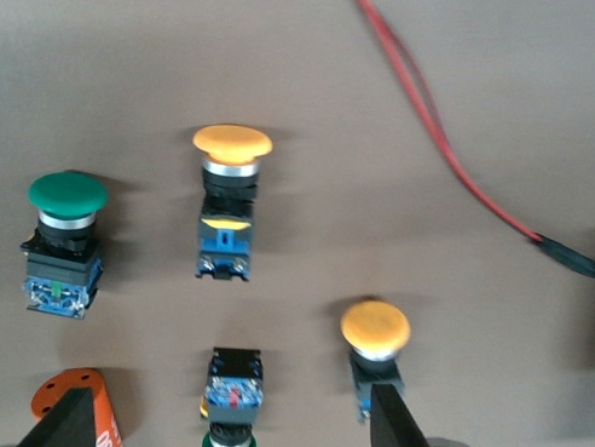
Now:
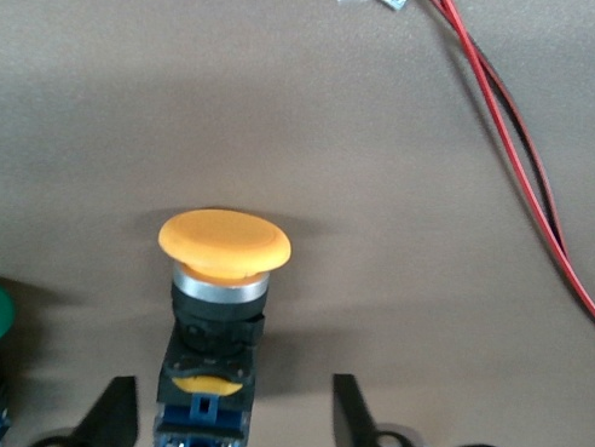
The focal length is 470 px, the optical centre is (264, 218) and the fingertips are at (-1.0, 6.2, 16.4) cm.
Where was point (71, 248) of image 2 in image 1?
[138, 154]
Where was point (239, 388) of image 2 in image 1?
[245, 226]
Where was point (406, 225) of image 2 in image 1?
[346, 131]
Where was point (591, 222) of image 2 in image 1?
[463, 123]
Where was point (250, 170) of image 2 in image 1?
[246, 99]
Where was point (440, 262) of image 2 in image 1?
[369, 154]
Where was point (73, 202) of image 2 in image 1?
[137, 123]
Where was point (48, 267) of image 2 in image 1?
[124, 166]
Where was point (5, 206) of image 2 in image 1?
[96, 128]
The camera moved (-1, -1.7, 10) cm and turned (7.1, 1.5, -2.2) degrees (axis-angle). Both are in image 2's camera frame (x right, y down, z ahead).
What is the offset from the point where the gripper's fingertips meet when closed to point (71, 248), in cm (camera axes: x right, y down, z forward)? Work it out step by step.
Match in image 1: (138, 154)
Lens distortion: small
Without the rotation = (138, 154) rotated by (-7.1, -1.5, 2.2) degrees = (127, 207)
Shift in x = 127 - 71 = 56 px
Pixels from centre = 127 - 264 = -137 px
Depth = (focal length * move right - pixels from centre * move ahead) / shift = (470 * (-1) - (-137) * 10) / 56 = (-470 - (-1370)) / 56 = 900 / 56 = 16.1 cm
Right of the camera = (x - centre x) * depth / focal length = (71 - 264) * 16.1 / 470 = -6.6 cm
Down from the camera = (y - centre y) * depth / focal length = (248 - 218) * 16.1 / 470 = 1.0 cm
Offset = (right, down, depth) - fingertips = (-6.6, 1.0, 16.1) - (-1.0, 6.2, 16.4) = (-5.6, -5.2, -0.3) cm
Between the fingers? no
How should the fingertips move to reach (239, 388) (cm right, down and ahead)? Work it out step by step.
Match in image 1: (245, 226)
Lens distortion: small
Without the rotation = (245, 226) rotated by (-7.1, -1.5, 2.2) degrees = (231, 284)
Shift in y = 284 - 388 = -104 px
Pixels from centre = 284 - 218 = 66 px
Depth = (focal length * move down - pixels from centre * move ahead) / shift = (470 * (-1.7) - 66 * 10) / (-104) = (-799 - 660) / (-104) = -1459 / (-104) = 14.0 cm
Right of the camera = (x - centre x) * depth / focal length = (239 - 264) * 14.0 / 470 = -0.7 cm
Down from the camera = (y - centre y) * depth / focal length = (388 - 218) * 14.0 / 470 = 5.1 cm
Offset = (right, down, depth) - fingertips = (-0.7, 5.1, 14.0) - (-1.0, 6.2, 16.4) = (0.3, -1.1, -2.4) cm
Between the fingers? maybe
